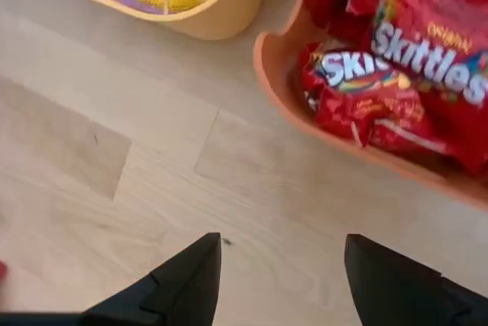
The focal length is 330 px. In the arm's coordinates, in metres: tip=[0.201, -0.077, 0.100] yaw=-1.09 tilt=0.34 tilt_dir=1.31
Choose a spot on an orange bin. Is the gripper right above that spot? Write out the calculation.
Orange bin: at (278, 47)
Going straight down, the gripper lands at: (315, 194)
Offset right in the picture ≈ -0.013 m
Offset up in the picture ≈ 0.074 m
Picture right, in the arm's axes = (cos(yaw), sin(yaw)) = (cos(-1.09), sin(-1.09)) = (0.462, -0.887)
Picture up, in the arm's axes = (-sin(yaw), cos(yaw)) = (0.887, 0.462)
Move = offset right × picture right + offset up × picture up = -0.013 × (0.462, -0.887) + 0.074 × (0.887, 0.462) = (0.060, 0.046) m
Target = tip + move = (0.201, -0.077) + (0.060, 0.046) = (0.261, -0.031) m
Length of the move = √(0.060² + 0.046²) = 0.076 m
Lined up (within 0.02 m)? 0.076 ≥ 0.02, so no
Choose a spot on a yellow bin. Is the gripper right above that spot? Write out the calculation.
Yellow bin: at (219, 18)
Going straight down, the gripper lands at: (315, 194)
Offset right in the picture ≈ -0.041 m
Offset up in the picture ≈ 0.088 m
Picture right, in the arm's axes = (cos(yaw), sin(yaw)) = (cos(-1.09), sin(-1.09)) = (0.462, -0.887)
Picture up, in the arm's axes = (-sin(yaw), cos(yaw)) = (0.887, 0.462)
Move = offset right × picture right + offset up × picture up = -0.041 × (0.462, -0.887) + 0.088 × (0.887, 0.462) = (0.059, 0.077) m
Target = tip + move = (0.201, -0.077) + (0.059, 0.077) = (0.260, 0.000) m
Length of the move = √(0.059² + 0.077²) = 0.097 m
Lined up (within 0.02 m)? 0.097 ≥ 0.02, so no
